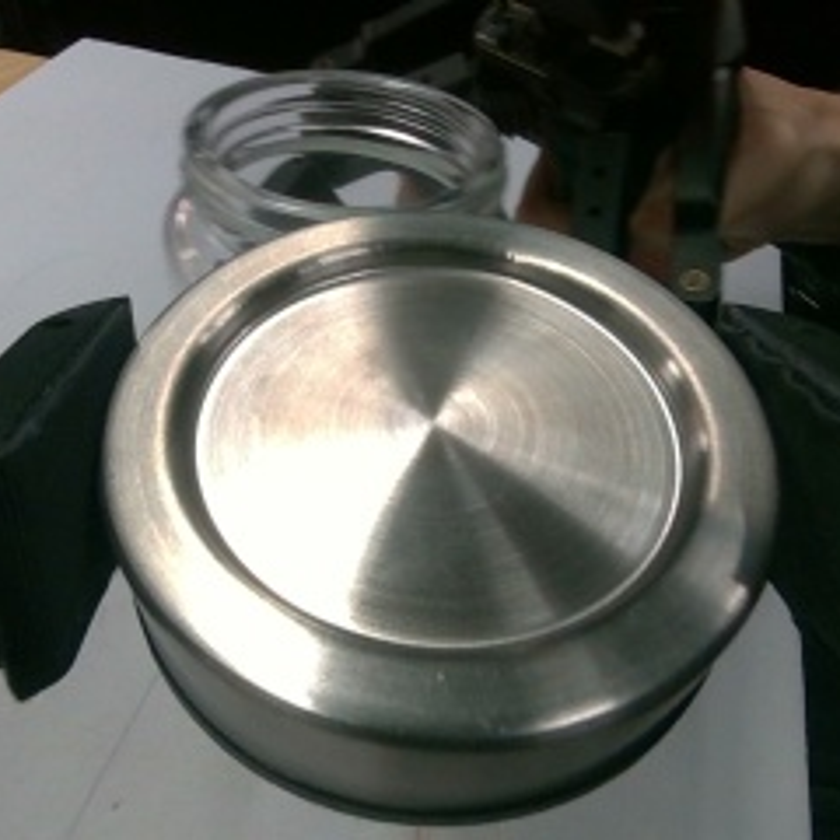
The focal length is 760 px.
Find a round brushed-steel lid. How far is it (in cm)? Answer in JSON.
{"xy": [442, 474], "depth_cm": 8.0}
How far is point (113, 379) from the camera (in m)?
0.09
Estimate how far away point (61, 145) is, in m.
0.47
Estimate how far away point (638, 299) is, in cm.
9.5
